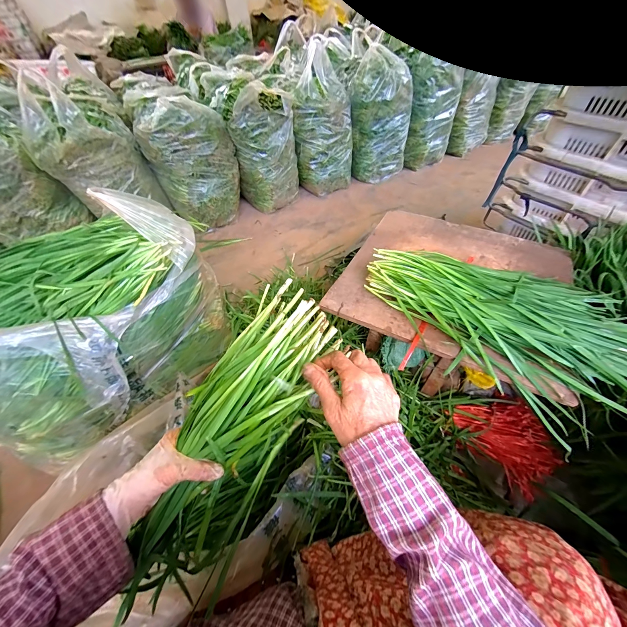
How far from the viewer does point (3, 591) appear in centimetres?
24.7

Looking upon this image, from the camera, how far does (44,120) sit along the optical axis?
0.89 metres

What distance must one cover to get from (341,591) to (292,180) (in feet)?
4.89

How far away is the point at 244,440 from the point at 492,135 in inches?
92.76

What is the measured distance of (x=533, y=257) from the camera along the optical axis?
2.036 ft

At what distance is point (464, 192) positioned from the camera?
5.055ft

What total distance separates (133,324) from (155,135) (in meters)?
0.94

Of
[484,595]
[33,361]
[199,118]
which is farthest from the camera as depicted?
[199,118]

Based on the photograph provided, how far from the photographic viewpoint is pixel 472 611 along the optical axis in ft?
0.63

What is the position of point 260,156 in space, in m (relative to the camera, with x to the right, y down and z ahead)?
(-0.240, -0.704, 1.242)

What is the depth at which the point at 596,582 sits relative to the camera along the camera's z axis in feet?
0.84

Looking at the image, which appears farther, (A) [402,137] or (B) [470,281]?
(A) [402,137]

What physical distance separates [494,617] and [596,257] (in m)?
0.73

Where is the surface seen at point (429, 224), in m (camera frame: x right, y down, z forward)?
(0.302, -0.233, 0.719)

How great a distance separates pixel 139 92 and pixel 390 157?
48.68 inches

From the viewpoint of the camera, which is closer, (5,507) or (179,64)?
(5,507)

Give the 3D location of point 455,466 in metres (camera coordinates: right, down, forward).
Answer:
(0.339, 0.364, 0.658)

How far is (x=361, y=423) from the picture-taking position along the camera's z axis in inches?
10.17

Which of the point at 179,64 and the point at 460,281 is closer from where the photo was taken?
the point at 460,281

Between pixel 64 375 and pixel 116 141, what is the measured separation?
0.97m

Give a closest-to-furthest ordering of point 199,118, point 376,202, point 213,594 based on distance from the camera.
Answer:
point 213,594 < point 199,118 < point 376,202

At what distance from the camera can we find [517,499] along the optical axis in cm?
59.5

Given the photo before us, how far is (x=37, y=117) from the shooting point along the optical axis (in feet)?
2.90
